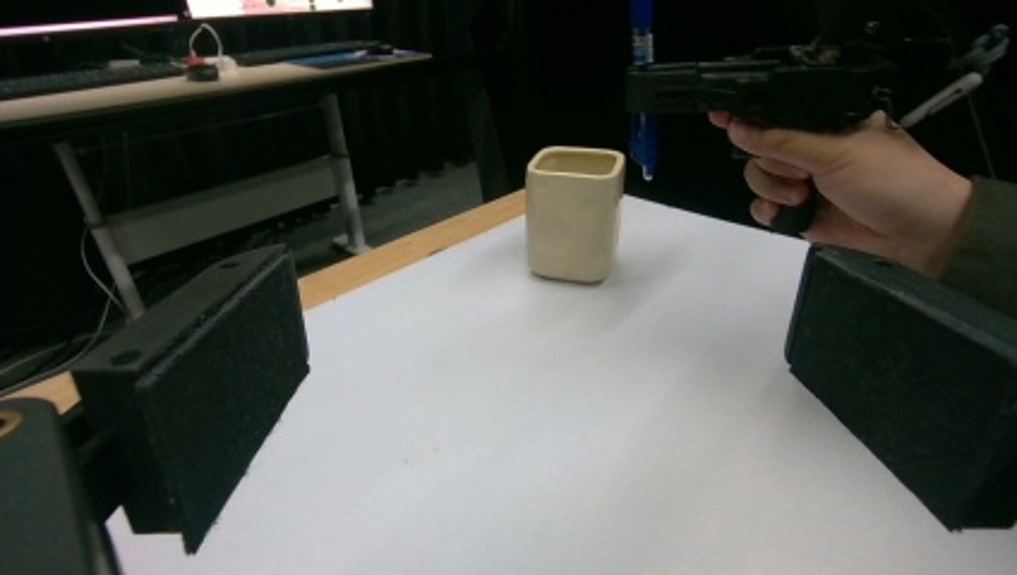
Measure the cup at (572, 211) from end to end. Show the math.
Actual span: about 12.7 cm
Edges: (567, 278), (577, 147)
Apparent span = sqrt((577 - 567)^2 + (278 - 147)^2) = 131 px
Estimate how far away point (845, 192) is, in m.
0.292
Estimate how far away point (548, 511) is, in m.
0.283
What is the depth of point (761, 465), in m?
0.302
